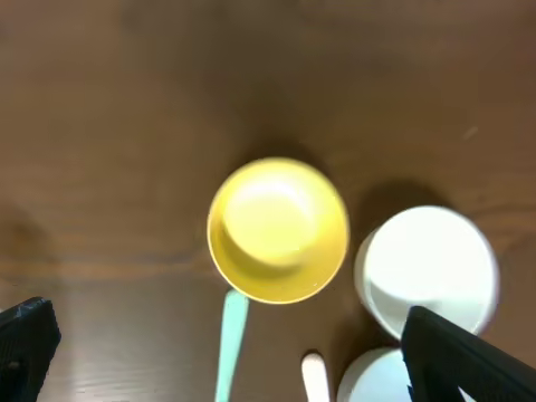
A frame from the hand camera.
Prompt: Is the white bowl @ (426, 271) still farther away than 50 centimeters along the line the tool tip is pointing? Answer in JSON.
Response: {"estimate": false}

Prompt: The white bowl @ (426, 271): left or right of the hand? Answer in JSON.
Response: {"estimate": "right"}

